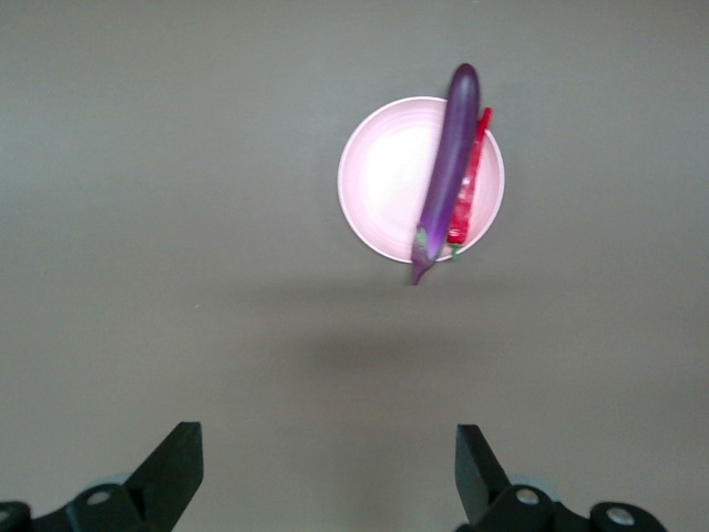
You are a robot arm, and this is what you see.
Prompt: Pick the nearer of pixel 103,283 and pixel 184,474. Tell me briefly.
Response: pixel 184,474

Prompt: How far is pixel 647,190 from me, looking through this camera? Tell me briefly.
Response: Pixel 647,190 sits about 522mm away.

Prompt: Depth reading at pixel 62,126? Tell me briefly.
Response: Its depth is about 557mm.

